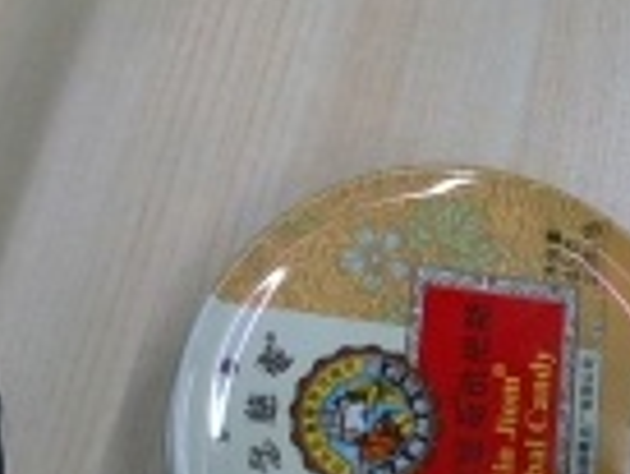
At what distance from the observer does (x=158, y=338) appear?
0.145 m

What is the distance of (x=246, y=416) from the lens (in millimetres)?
118

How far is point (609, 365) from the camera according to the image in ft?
0.406

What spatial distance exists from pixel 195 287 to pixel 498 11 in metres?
0.068

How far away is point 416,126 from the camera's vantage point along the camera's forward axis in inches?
6.30

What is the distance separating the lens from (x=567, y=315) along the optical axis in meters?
0.126

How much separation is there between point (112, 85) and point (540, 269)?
0.073m

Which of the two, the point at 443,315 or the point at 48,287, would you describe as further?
the point at 48,287

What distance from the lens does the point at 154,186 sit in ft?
0.504

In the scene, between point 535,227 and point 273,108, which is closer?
point 535,227

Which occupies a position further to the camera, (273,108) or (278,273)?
(273,108)

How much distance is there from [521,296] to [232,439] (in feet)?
0.133

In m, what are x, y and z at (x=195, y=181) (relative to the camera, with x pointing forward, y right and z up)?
(0.154, -0.018, 0.008)

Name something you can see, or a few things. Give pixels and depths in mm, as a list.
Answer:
- round candy tin (448, 444): 119 mm

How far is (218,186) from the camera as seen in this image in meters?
0.154

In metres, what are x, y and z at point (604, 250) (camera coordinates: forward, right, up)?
(0.129, 0.037, -0.002)

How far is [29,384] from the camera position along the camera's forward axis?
14.2 centimetres
